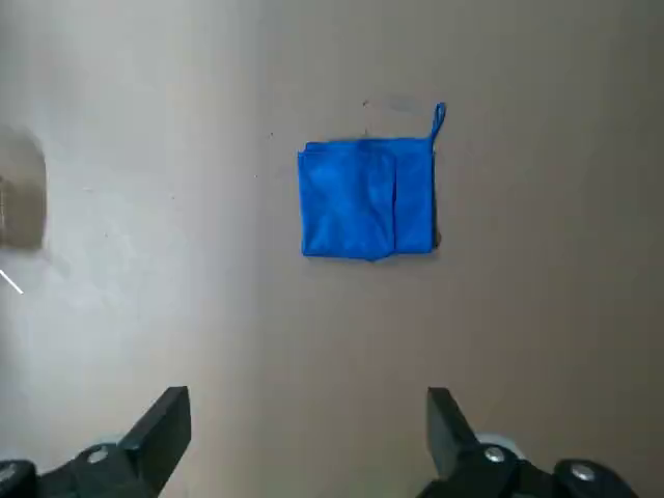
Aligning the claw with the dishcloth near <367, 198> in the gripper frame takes 51 mm to the right and 79 mm up.
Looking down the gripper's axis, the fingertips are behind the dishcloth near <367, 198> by 364 mm.
